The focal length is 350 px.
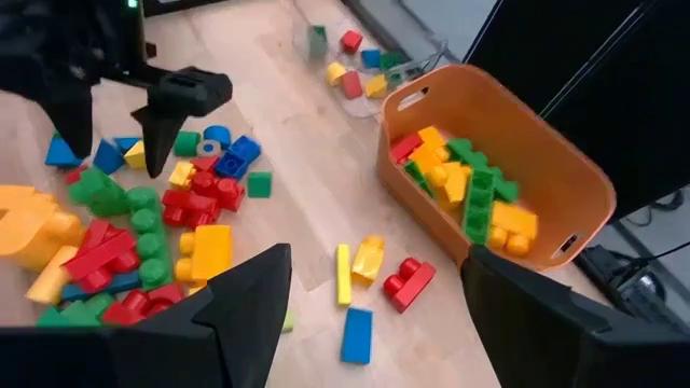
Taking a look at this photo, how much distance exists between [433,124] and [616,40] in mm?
1035

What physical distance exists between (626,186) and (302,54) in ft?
4.884

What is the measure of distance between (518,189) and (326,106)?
320 millimetres

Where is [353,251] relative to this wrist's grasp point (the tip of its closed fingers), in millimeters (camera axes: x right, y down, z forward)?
(-2, 54, 346)

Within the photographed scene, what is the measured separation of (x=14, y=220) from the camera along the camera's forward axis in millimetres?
348

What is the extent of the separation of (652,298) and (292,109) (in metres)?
0.576

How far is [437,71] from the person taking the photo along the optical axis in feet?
1.537

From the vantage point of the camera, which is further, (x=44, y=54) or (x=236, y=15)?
(x=236, y=15)

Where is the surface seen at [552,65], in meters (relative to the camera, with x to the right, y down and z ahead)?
(0.824, -0.524, 1.383)

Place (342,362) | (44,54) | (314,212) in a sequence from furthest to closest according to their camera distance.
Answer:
(314,212), (342,362), (44,54)

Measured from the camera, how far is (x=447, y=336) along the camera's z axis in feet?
1.378

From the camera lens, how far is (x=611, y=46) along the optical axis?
3.785ft

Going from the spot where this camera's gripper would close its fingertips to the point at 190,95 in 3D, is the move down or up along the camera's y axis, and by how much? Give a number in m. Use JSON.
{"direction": "up", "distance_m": 0.086}

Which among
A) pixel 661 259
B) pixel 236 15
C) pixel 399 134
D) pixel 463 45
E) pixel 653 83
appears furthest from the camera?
pixel 463 45

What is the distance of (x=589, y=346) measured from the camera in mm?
58

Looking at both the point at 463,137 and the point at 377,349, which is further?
the point at 463,137

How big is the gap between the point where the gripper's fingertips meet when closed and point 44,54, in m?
0.220

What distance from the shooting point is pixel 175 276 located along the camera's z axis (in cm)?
39.3

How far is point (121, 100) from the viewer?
1.691 ft

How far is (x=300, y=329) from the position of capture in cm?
40.0

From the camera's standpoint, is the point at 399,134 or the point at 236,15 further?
the point at 236,15

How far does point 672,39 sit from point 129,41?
1434mm

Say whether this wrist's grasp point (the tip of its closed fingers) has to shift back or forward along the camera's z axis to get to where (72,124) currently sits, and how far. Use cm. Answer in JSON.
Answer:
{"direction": "forward", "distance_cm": 17.3}

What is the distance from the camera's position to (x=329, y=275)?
1.430 ft

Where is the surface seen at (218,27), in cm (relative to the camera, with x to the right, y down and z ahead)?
(-23.1, -30.4, 62.4)

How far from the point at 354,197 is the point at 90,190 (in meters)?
0.313

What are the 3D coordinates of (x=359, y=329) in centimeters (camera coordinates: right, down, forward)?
(1.5, 15.0, 39.1)
